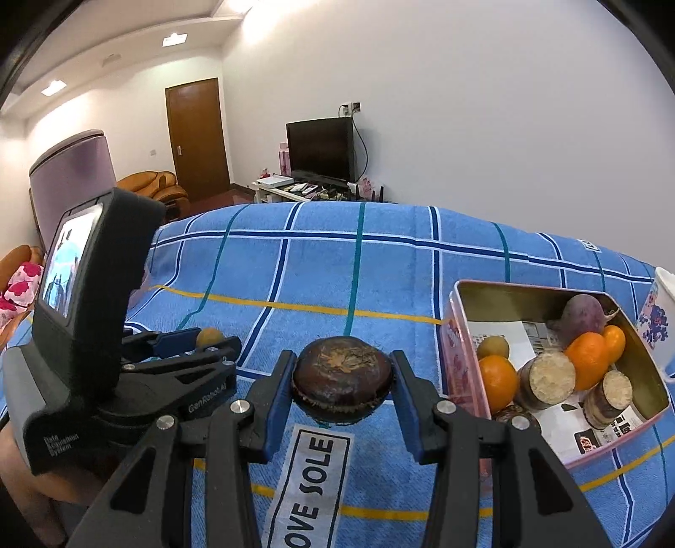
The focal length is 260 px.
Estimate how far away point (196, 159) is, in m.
3.27
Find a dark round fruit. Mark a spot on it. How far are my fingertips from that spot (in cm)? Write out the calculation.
Where the fingertips would meet: pixel (342, 362), depth ~ 12.9 cm
Dark round fruit: pixel (343, 377), depth ~ 9.2 cm
Forward = object depth - fingertip depth = 9.2 - 12.9 = -3.7 cm
Right of the fingertips ~ 0.0 cm
Down from the fingertips ~ -0.4 cm
Straight-line distance = sqrt(forward**2 + right**2 + down**2) = sqrt((-3.7)**2 + 0.0**2 + (-0.4)**2) = 3.7 cm
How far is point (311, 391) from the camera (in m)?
0.09
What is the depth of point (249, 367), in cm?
18.3
